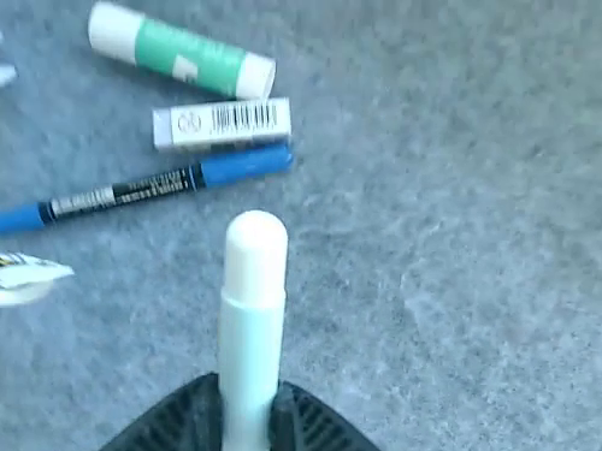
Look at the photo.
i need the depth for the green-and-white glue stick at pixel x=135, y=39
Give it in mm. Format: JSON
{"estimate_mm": 234}
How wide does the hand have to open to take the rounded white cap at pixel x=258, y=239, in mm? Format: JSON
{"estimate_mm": 11}
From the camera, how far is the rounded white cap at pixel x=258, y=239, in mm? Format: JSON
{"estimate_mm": 99}
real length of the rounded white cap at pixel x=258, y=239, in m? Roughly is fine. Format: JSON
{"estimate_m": 0.02}
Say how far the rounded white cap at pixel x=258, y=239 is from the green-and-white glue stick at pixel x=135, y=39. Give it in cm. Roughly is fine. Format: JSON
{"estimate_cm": 18}
